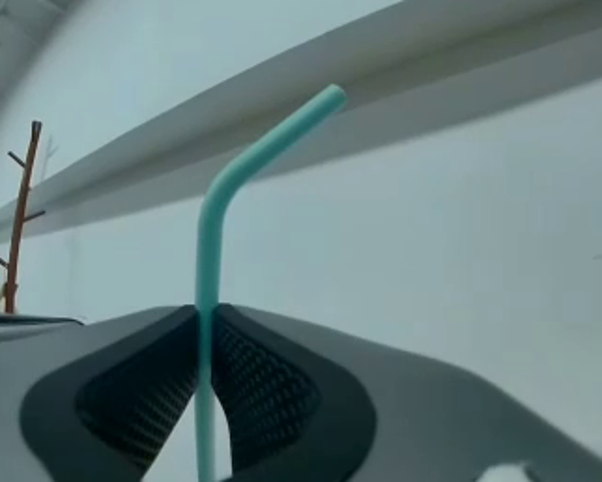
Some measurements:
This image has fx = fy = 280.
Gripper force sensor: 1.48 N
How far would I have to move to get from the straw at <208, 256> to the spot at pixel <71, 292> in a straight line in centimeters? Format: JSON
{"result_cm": 106.1}
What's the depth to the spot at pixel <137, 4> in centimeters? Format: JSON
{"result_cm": 62.8}
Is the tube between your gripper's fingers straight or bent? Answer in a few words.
Bent near the top
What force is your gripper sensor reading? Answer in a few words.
1.48 N
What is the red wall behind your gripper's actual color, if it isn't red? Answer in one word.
White
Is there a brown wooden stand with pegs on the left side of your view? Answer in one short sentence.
Yes, a brown stand with pegs is on the left.
